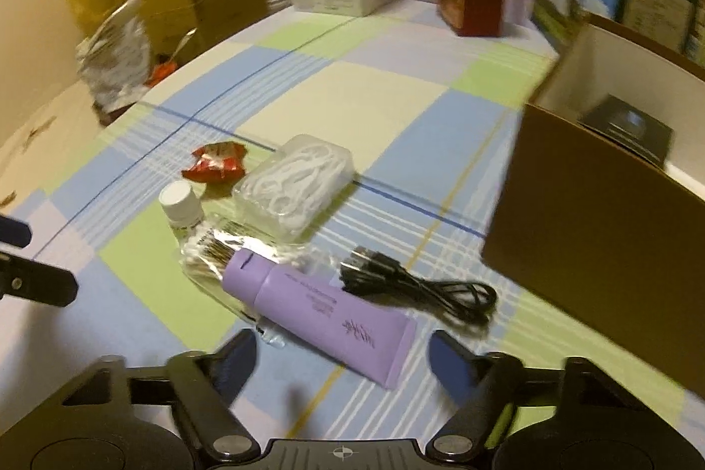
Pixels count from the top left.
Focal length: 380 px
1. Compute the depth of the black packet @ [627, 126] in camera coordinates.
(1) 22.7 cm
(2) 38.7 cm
1
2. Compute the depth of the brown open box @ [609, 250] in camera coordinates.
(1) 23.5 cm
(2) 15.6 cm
2
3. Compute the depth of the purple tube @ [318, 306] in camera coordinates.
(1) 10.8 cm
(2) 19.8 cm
2
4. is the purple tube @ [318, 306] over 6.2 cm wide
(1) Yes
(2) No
2
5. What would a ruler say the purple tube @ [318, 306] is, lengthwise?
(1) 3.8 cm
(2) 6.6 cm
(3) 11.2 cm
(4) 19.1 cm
3
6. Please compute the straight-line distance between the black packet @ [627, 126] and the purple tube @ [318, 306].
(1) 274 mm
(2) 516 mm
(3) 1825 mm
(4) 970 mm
1
